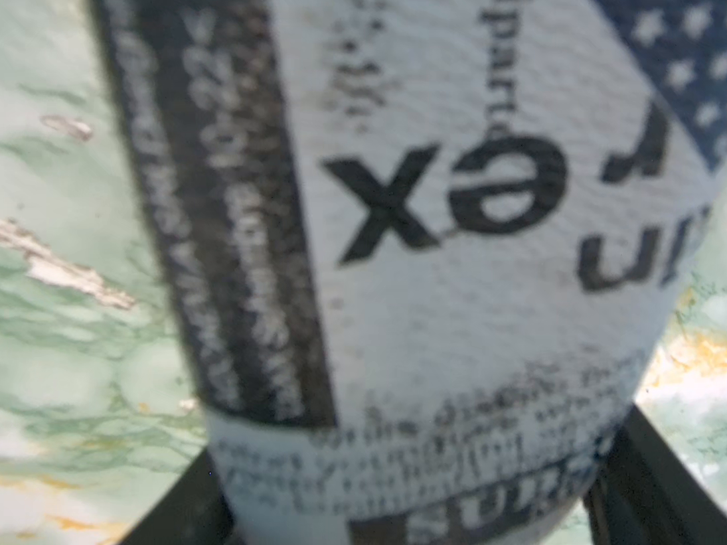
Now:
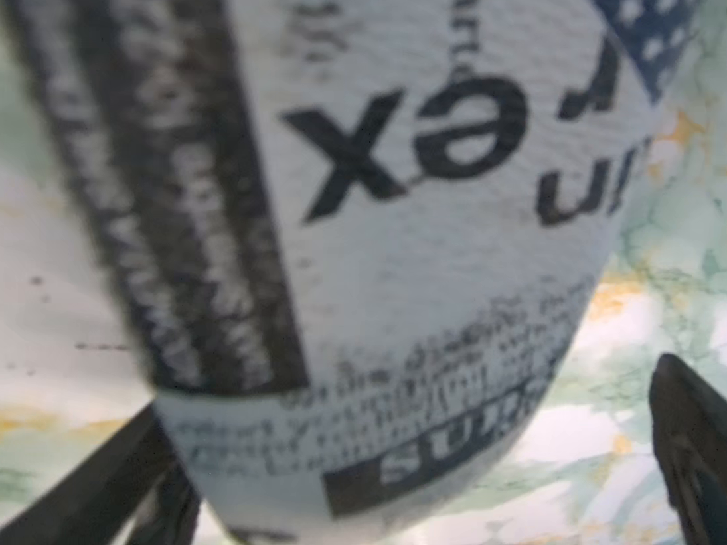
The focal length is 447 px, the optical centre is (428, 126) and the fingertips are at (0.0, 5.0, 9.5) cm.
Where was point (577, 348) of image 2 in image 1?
[686, 401]
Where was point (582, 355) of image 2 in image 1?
[688, 408]
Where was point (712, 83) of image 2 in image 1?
out of view
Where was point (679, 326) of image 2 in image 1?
out of view
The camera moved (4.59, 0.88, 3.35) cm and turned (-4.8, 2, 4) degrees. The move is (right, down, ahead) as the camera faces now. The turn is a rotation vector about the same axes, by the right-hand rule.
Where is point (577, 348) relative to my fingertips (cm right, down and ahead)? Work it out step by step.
Match in image 1: (686, 401)
Lens distortion: small
With the camera's turn undone = (686, 401) rotated by (4.8, -2, -4) degrees = (671, 331)
Disparity in x = 671 - 577 = 94 px
Pixels from centre = 671 - 428 = 243 px
Depth = (focal length * move right - pixels from centre * move ahead) / disparity = (447 * 4.59 - 243 * 3.35) / 94 = (2051.73 - 814.05) / 94 = 1237.68 / 94 = 13.2 cm
Right of the camera ≈ 4.4 cm
Down from the camera ≈ 6.2 cm
From the fingertips = (right, down, depth) - fingertips = (4.4, 6.2, 13.2) - (0.0, 5.0, 9.5) = (4.4, 1.2, 3.7) cm
Between the fingers? no
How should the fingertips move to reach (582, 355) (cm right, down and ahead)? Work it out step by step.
Match in image 1: (688, 408)
Lens distortion: small
With the camera's turn undone = (688, 408) rotated by (4.8, -2, -4) degrees = (673, 337)
Disparity in x = 673 - 582 = 91 px
Pixels from centre = 673 - 428 = 245 px
Depth = (focal length * move right - pixels from centre * move ahead) / disparity = (447 * 4.59 - 245 * 3.35) / 91 = (2051.73 - 820.75) / 91 = 1230.98 / 91 = 13.5 cm
Right of the camera ≈ 4.6 cm
Down from the camera ≈ 6.5 cm
From the fingertips = (right, down, depth) - fingertips = (4.6, 6.5, 13.5) - (0.0, 5.0, 9.5) = (4.6, 1.5, 4.0) cm
Between the fingers? no
